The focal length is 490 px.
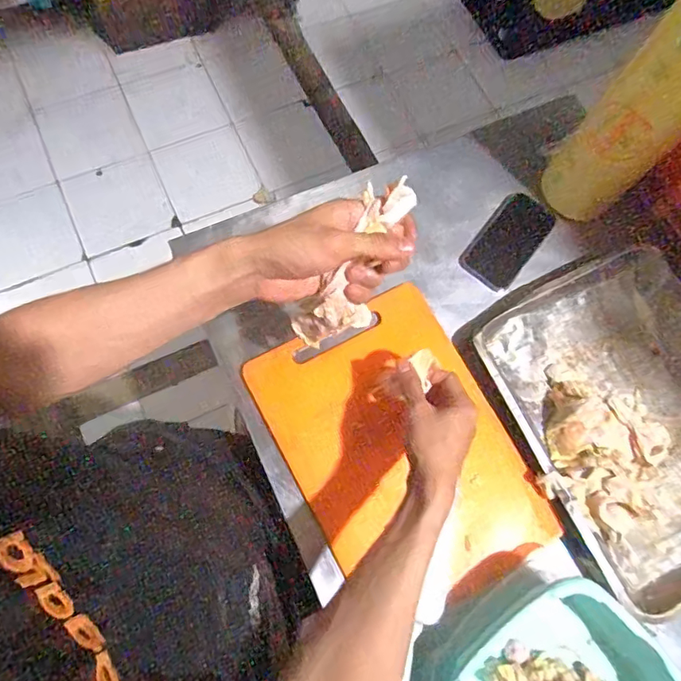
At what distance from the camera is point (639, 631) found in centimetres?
44.4

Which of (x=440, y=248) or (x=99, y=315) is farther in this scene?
(x=440, y=248)

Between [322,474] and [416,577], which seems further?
[322,474]

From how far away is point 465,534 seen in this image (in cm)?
56.6

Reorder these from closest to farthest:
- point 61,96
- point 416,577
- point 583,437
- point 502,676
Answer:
1. point 416,577
2. point 502,676
3. point 583,437
4. point 61,96

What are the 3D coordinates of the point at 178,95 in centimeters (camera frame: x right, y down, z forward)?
(-52.9, -79.9, 161.7)

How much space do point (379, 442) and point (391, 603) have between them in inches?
8.69

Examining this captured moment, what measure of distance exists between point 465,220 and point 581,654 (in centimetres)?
53.0

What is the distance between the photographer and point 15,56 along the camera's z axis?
4.889 ft

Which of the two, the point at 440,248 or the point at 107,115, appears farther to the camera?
the point at 107,115

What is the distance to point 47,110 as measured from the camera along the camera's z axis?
5.261ft

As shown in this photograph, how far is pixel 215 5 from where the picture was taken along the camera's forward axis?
1573mm

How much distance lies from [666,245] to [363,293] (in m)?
0.470

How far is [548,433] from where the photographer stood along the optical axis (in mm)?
596

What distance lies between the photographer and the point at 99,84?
159.4 centimetres

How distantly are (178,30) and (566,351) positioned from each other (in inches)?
64.36

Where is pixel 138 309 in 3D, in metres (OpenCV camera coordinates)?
(-0.159, -0.024, 0.389)

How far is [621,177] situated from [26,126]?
1749 mm

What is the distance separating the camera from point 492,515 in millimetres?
575

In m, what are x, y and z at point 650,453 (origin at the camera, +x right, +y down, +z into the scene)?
(0.364, 0.133, 0.581)

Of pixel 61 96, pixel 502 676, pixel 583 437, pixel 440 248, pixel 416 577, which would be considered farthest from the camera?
pixel 61 96

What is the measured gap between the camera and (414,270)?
0.665 m

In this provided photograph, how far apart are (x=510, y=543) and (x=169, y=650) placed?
0.376 metres
